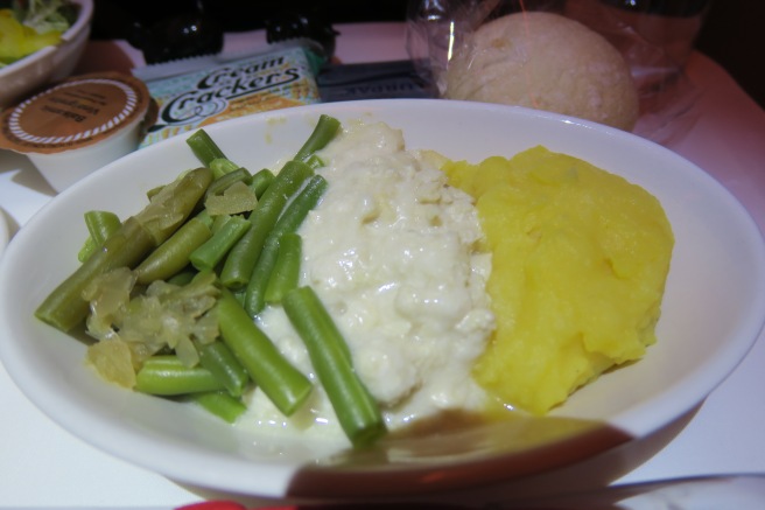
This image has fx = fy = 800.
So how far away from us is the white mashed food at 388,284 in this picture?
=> 186 mm
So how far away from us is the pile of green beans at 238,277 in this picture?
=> 188 mm
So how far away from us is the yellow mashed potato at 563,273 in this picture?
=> 179 mm
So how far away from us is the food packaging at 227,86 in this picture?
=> 299 mm
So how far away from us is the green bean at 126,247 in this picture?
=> 191 mm
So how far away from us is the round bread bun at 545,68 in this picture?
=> 265 mm
